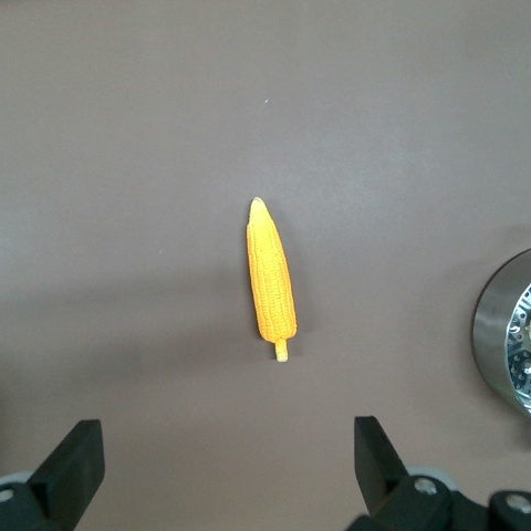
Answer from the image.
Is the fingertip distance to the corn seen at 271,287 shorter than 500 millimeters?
yes
